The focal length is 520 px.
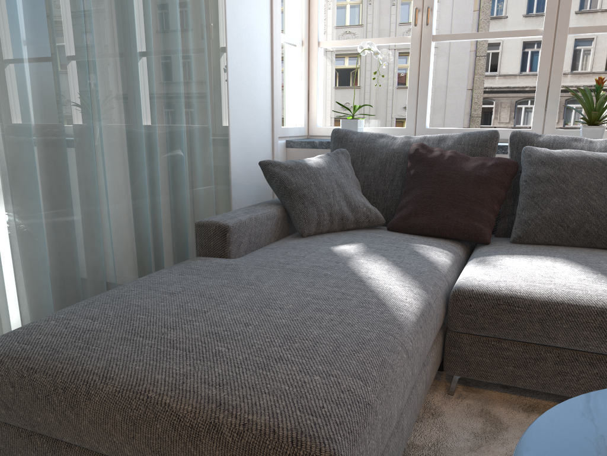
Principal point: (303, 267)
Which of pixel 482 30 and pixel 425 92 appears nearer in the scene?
pixel 425 92

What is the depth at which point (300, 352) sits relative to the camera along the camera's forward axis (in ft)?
3.76

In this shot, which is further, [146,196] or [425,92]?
[425,92]

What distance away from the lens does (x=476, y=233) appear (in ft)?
7.17

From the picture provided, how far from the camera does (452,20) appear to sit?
53.5 meters

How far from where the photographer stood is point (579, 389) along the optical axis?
1.60 meters

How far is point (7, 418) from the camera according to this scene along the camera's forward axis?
1.17 metres

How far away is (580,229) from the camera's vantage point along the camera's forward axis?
2063 millimetres

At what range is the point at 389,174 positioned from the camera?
2499mm

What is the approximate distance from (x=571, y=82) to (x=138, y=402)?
58.0m

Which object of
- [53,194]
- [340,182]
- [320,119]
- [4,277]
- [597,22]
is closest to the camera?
[4,277]

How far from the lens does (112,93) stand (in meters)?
1.82

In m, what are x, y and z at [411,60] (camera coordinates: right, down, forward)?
(0.62, -1.19, 3.00)

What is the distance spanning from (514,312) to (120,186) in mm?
1416

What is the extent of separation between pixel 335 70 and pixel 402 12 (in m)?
9.31

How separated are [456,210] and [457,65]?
191ft

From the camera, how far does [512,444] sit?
1.54m

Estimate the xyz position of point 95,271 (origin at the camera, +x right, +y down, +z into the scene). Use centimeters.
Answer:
(-73, 1, 184)

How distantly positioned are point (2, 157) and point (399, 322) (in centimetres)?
119

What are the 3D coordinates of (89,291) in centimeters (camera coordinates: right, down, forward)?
(-75, 8, 183)

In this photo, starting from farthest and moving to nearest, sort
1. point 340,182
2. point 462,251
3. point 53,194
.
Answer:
point 340,182
point 462,251
point 53,194

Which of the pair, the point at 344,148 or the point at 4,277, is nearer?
the point at 4,277

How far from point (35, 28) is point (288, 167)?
1128mm
